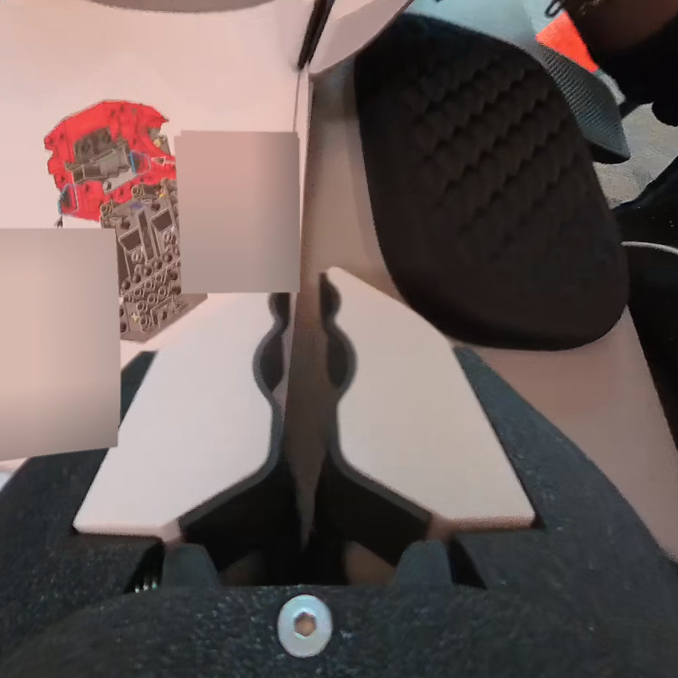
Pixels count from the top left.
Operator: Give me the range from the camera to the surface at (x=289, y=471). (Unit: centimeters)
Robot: It's about 14.9 centimeters away.
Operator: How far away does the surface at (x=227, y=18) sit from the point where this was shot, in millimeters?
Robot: Looks like 205 millimeters.
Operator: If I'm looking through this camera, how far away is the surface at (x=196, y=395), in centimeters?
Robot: It's roughly 8.4 centimeters from the lens.
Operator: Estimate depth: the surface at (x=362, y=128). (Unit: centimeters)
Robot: The camera is 21.2 centimeters from the surface at (x=362, y=128).
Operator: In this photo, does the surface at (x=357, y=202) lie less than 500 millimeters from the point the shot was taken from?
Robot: yes
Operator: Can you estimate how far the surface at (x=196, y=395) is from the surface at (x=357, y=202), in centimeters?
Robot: Roughly 14.0 centimeters.
